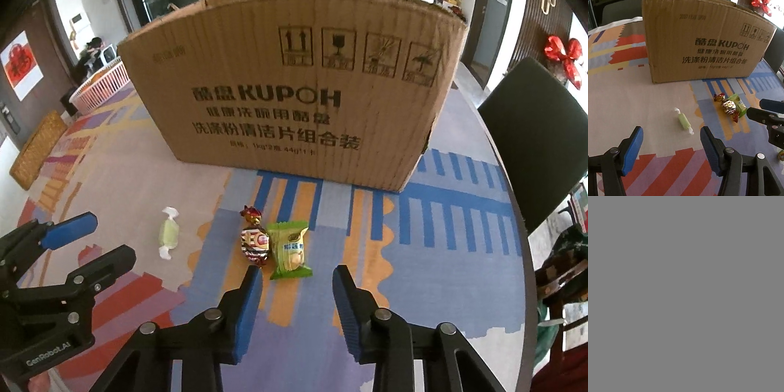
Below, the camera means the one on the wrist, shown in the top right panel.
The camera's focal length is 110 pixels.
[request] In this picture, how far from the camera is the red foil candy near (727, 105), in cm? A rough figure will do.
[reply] 18 cm
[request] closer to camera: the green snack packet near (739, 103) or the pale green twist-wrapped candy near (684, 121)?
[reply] the pale green twist-wrapped candy
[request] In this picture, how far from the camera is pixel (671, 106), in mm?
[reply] 187 mm
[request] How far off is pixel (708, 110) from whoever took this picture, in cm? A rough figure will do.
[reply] 19 cm
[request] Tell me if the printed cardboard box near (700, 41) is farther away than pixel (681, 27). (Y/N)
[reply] Y
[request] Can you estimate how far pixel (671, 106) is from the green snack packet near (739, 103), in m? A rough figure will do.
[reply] 0.12 m
